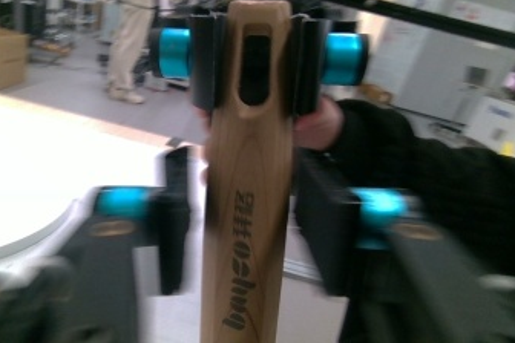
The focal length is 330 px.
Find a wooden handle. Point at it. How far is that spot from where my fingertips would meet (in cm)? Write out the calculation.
Where the fingertips would meet: pixel (239, 181), depth ≈ 11.4 cm
Wooden handle: pixel (250, 144), depth ≈ 8.1 cm
Forward = object depth − fingertip depth = 8.1 − 11.4 = -3.3 cm
Right of the fingertips ≈ 0.0 cm
Down from the fingertips ≈ -1.1 cm
Distance = √(forward² + right² + down²) = √((-3.3)² + 0.0² + (-1.1)²) = 3.5 cm
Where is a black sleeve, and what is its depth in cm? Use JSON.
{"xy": [474, 186], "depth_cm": 26.9}
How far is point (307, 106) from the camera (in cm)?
8.2
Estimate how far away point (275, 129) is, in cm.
8.1
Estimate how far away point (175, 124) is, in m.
2.649
